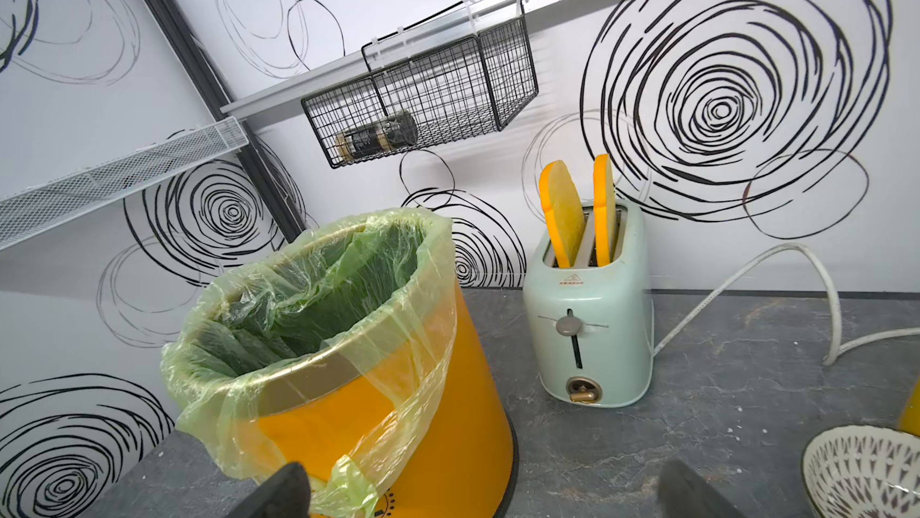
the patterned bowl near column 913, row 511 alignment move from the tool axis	right: 0.328 metres; down: 0.188 metres
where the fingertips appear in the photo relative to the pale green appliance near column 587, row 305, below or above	below
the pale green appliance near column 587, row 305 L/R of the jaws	right
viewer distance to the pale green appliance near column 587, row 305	0.360 metres
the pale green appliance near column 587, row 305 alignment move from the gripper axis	right: 0.100 metres; down: 0.100 metres
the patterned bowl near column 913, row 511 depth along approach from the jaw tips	0.112 metres
